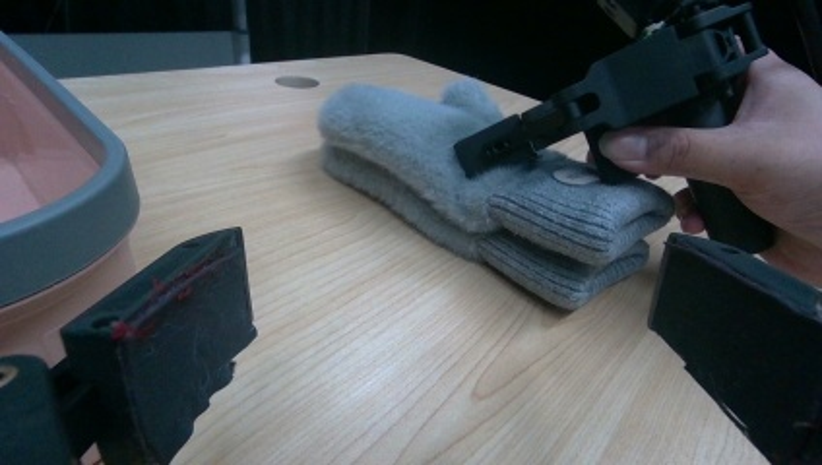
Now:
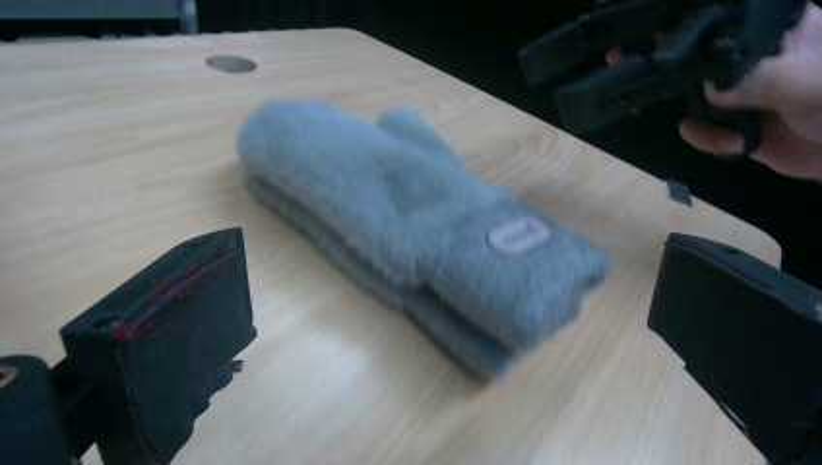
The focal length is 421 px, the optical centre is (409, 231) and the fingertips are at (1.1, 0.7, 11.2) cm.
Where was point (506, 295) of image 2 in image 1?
[576, 212]
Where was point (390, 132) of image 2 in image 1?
[458, 106]
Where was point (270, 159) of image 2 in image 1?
[354, 127]
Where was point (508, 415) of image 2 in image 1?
[589, 341]
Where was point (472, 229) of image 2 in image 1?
[536, 172]
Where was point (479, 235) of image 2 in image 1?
[544, 175]
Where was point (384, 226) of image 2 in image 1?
[457, 177]
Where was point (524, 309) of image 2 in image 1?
[595, 221]
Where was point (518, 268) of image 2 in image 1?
[584, 193]
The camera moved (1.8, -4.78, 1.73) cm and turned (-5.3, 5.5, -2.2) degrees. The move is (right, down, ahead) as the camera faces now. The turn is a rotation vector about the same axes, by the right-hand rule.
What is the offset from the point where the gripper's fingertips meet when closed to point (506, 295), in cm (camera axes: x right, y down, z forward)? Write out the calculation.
Match in image 1: (576, 212)
Lens distortion: small
With the camera's turn undone = (576, 212) rotated by (5.3, -5.5, 2.2) degrees = (533, 179)
Shift in y = 179 - 295 = -116 px
Pixels from centre = 179 - 231 = -52 px
Depth = (focal length × move down - pixels from centre × move ahead) / shift = (421 × (-4.78) - (-52) × 1.73) / (-116) = (-2012.38 - (-89.96)) / (-116) = -1922.42 / (-116) = 16.6 cm
Right of the camera = (x - centre x) × depth / focal length = (506 - 409) × 16.6 / 421 = 3.8 cm
Down from the camera = (y - centre y) × depth / focal length = (295 - 231) × 16.6 / 421 = 2.5 cm
Offset = (right, down, depth) - fingertips = (3.8, 2.5, 16.6) - (1.1, 0.7, 11.2) = (2.7, 1.8, 5.4) cm
Is that point where the fingertips would close? no
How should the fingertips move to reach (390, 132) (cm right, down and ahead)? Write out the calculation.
Match in image 1: (458, 106)
Lens distortion: small
With the camera's turn undone = (458, 106) rotated by (5.3, -5.5, 2.2) degrees = (424, 65)
Shift in y = 65 - 132 = -67 px
Pixels from centre = 65 - 231 = -166 px
Depth = (focal length × move down - pixels from centre × move ahead) / shift = (421 × (-4.78) - (-166) × 1.73) / (-67) = (-2012.38 - (-287.18)) / (-67) = -1725.2 / (-67) = 25.7 cm
Right of the camera = (x - centre x) × depth / focal length = (390 - 409) × 25.7 / 421 = -1.2 cm
Down from the camera = (y - centre y) × depth / focal length = (132 - 231) × 25.7 / 421 = -6.0 cm
Offset = (right, down, depth) - fingertips = (-1.2, -6.0, 25.7) - (1.1, 0.7, 11.2) = (-2.3, -6.7, 14.5) cm
Is that point where the fingertips would close? no
